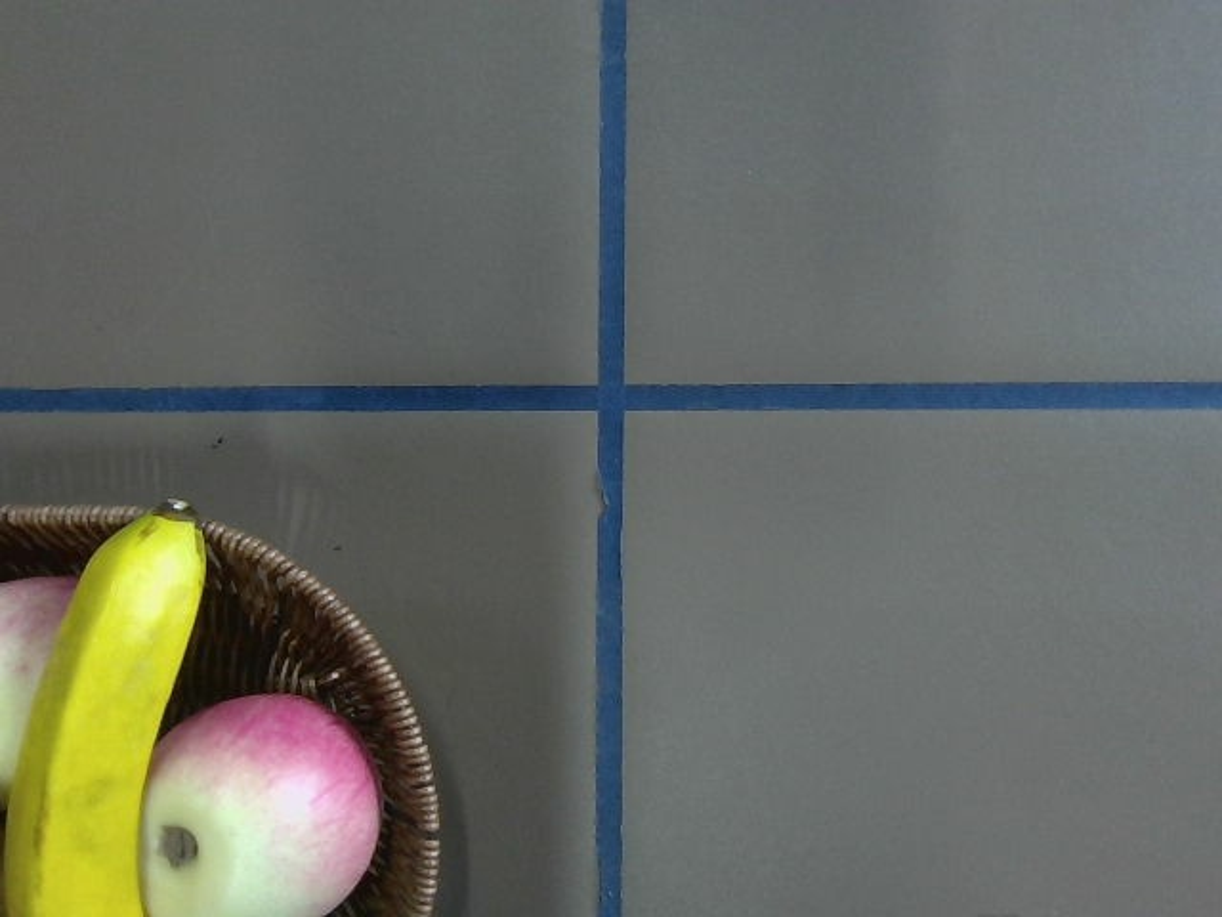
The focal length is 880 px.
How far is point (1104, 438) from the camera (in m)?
0.33
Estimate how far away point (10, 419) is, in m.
0.36
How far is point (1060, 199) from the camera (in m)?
0.33
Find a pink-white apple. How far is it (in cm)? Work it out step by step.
Pixel: (260, 791)
Edges: (144, 805), (379, 805)
Span in pixels = 379 - 144 = 235 px
Real span: about 7.3 cm
Distance from the camera = focal length * real span / span in pixels = 880 * 7.3 / 235 = 27.3 cm
